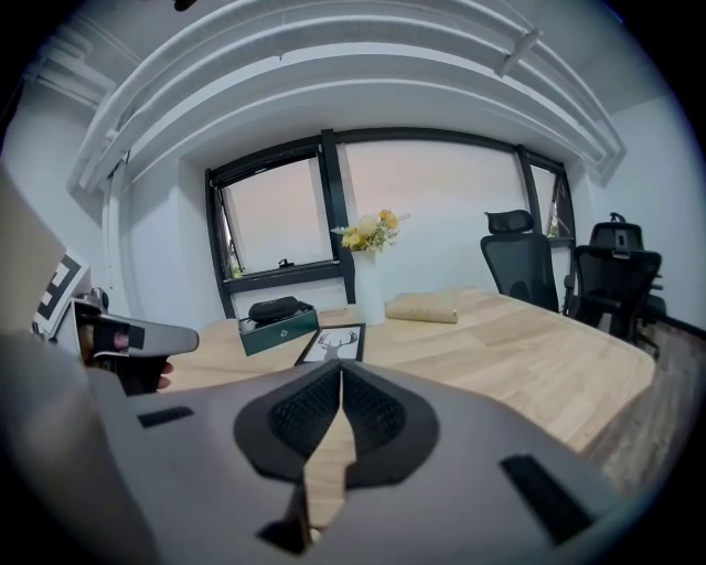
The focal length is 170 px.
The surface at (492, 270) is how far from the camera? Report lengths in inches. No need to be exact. 28 inches
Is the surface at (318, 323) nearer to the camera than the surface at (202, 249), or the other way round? the surface at (318, 323)
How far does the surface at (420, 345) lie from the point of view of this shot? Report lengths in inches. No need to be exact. 14 inches
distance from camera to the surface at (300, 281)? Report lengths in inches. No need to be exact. 41 inches
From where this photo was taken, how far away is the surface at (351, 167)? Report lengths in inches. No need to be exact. 38 inches
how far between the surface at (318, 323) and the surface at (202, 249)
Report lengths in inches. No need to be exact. 38 inches
